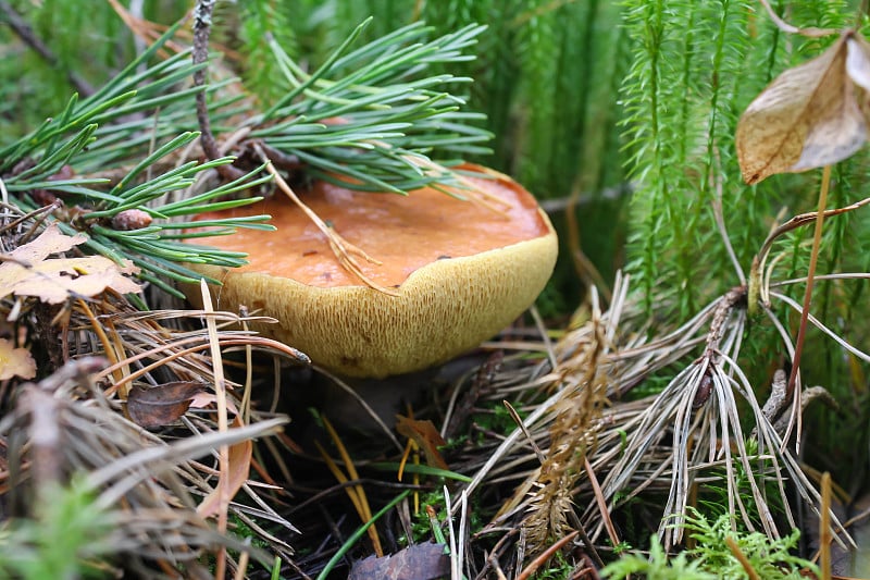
Need to know the nearer one: the green leafy shoot at (377, 112) or the mushroom.
mushroom

Need to know the nearer one: the surface at (413, 174) or the small green plant at (717, 555).
small green plant at (717, 555)

Need to know the nearer one: the dead leaf on ground at (235, 474) or the surface at (687, 71).
dead leaf on ground at (235, 474)

Need to know the nearer one: the surface at (34, 35) or the twig at (804, 311).
twig at (804, 311)

Depth to the surface at (472, 0), please. (in cm) Number only.
29.3

